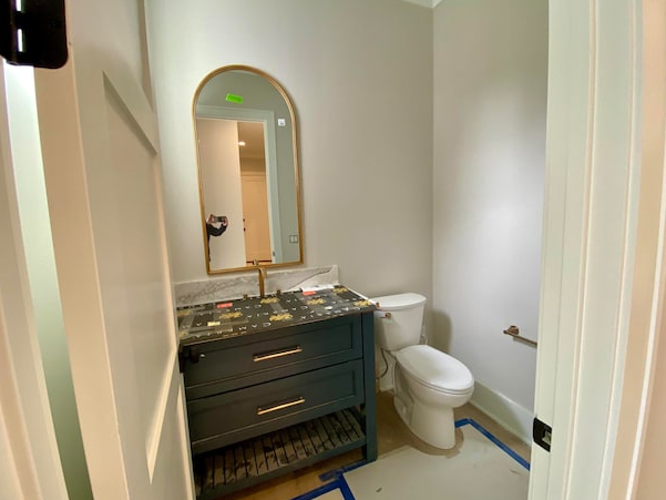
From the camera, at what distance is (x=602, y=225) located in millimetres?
451

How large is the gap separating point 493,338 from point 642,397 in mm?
1483

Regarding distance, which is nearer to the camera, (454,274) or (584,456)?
(584,456)

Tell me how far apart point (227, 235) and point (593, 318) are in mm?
1564

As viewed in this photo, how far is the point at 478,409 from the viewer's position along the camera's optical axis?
76.2 inches

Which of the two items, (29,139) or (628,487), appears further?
(628,487)

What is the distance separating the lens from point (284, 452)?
4.89 ft

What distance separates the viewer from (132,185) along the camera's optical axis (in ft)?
1.82

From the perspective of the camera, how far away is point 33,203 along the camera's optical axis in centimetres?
39

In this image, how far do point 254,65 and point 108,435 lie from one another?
1770 mm

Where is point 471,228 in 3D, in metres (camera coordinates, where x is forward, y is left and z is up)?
(1.88, -0.88, 0.13)

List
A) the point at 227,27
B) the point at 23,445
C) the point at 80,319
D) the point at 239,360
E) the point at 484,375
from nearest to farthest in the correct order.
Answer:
the point at 23,445
the point at 80,319
the point at 239,360
the point at 227,27
the point at 484,375

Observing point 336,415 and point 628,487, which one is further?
point 336,415

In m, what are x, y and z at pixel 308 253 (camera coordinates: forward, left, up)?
(1.83, 0.15, -0.02)

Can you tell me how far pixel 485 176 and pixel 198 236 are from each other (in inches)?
66.2

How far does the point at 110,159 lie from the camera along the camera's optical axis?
399 mm

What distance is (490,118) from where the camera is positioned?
1.68m

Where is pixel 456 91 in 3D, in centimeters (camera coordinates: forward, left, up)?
(188, -79, 101)

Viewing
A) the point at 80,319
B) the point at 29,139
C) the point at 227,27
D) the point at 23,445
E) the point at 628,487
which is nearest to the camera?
the point at 23,445

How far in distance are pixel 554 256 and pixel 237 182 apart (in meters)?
1.50

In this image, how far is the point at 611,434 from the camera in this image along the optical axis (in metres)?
0.47

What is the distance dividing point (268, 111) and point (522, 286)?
1.71m

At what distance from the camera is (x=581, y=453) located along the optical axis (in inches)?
19.9
